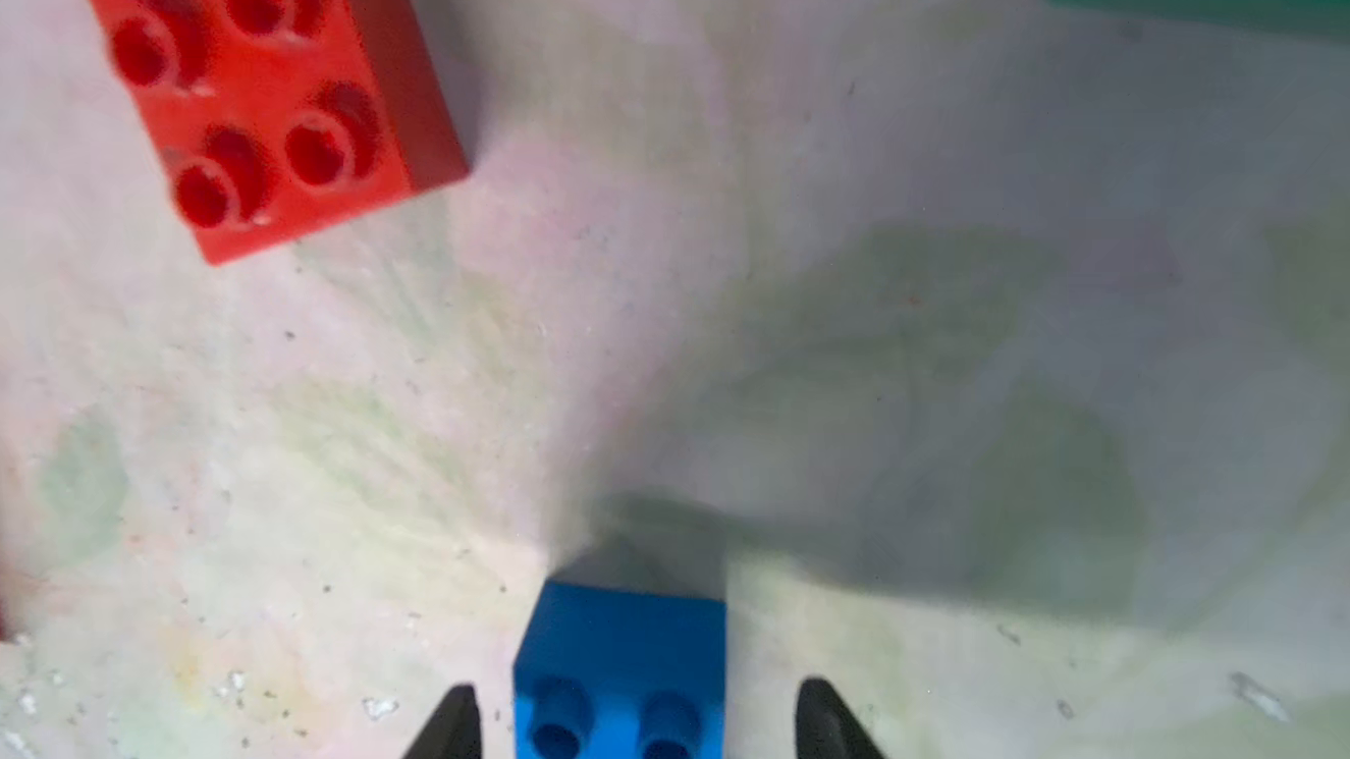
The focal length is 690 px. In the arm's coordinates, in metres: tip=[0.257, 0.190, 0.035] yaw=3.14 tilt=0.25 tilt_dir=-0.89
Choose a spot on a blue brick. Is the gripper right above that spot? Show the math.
Blue brick: at (618, 744)
Spot straight below the gripper: (629, 694)
Offset right in the image ≈ -0.001 m
Offset up in the image ≈ -0.007 m
Image right, in the arm's axes = (cos(yaw), sin(yaw)) = (cos(3.14), sin(3.14)) = (-1.000, 0.002)
Image up, in the arm's axes = (-sin(yaw), cos(yaw)) = (-0.002, -1.000)
Move = offset right × image right + offset up × image up = -0.001 × (-1.000, 0.002) + (-0.007) × (-0.002, -1.000) = (0.001, 0.007) m
Goal = tip + move = (0.257, 0.190) + (0.001, 0.007) = (0.258, 0.197) m
Distance to move = √(0.001² + 0.007²) = 0.007 m
Lined up (within 0.02 m)? 0.007 < 0.02, so yes
